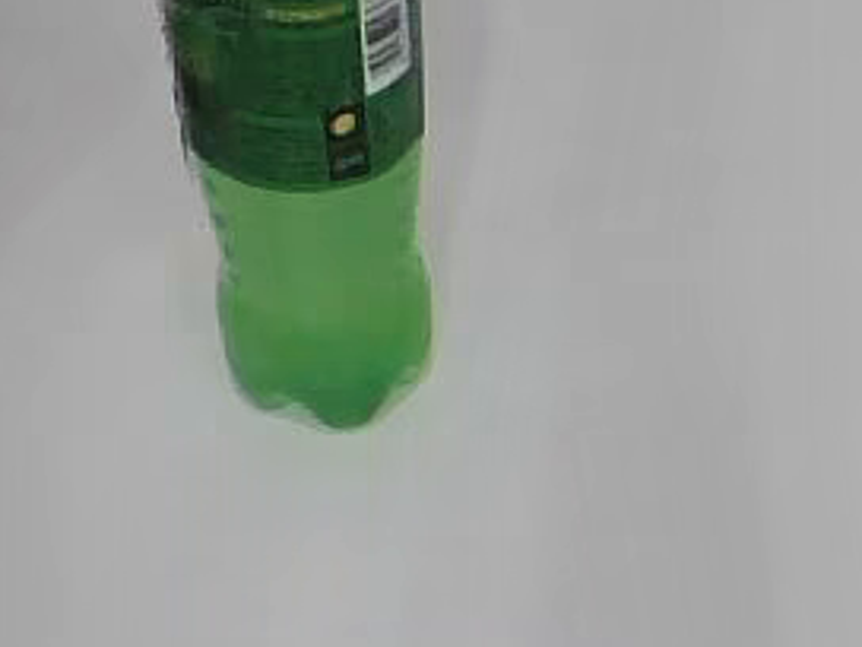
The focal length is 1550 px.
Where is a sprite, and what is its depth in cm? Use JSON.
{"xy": [293, 128], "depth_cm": 35.4}
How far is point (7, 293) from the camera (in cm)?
46.4
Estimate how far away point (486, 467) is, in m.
0.433
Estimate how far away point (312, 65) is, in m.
0.341
